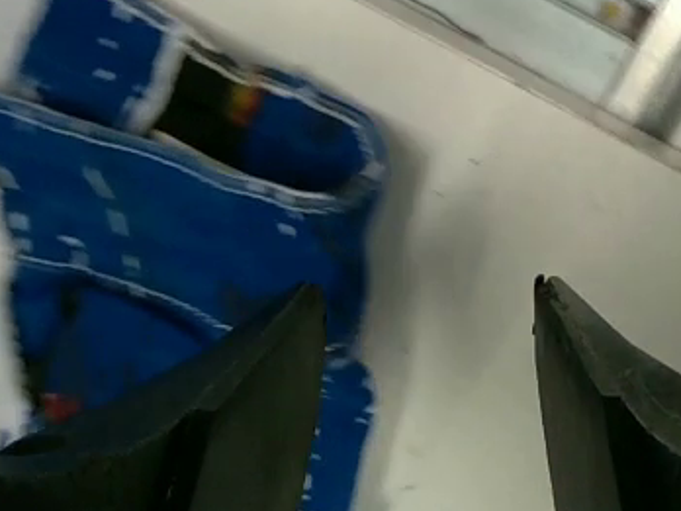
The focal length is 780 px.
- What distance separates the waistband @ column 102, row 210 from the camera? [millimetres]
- It's 184mm away.
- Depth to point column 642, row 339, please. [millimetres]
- Its depth is about 190mm.
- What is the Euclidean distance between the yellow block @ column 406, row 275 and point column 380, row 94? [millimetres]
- There isn't a yellow block in this view.
